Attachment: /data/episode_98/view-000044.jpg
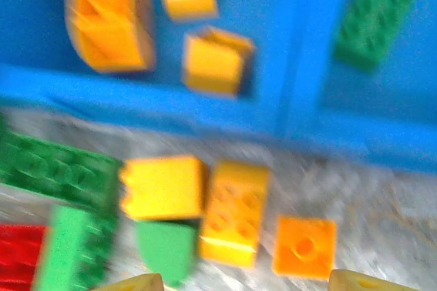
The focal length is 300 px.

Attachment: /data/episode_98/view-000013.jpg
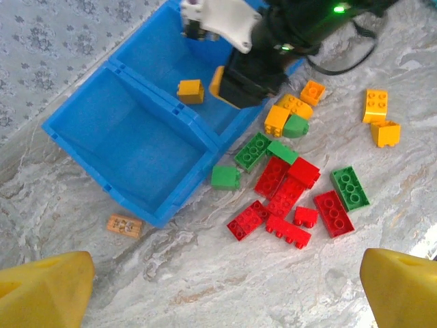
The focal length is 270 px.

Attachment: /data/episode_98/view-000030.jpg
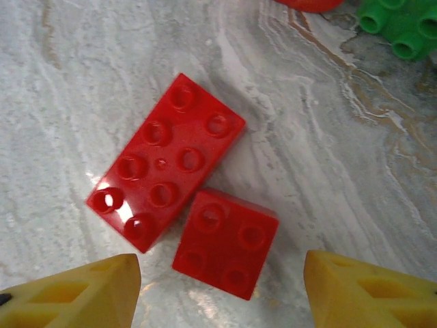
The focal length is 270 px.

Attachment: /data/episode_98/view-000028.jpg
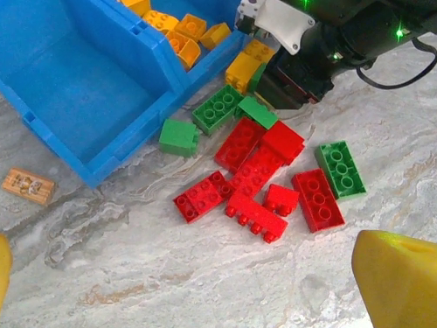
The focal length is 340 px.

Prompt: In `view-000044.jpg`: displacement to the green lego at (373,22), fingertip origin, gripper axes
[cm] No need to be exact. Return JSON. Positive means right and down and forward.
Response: {"right_cm": 8, "down_cm": -8, "forward_cm": 13}

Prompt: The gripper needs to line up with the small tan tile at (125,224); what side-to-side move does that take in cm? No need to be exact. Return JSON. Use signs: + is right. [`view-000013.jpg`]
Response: {"right_cm": -17}

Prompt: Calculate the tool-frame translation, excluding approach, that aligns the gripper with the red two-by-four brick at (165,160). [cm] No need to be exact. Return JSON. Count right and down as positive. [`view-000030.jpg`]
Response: {"right_cm": -2, "down_cm": -3}

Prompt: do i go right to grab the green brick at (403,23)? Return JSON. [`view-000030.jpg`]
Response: {"result": true}

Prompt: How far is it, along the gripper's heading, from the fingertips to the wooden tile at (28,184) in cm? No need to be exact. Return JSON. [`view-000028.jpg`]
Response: {"result_cm": 26}

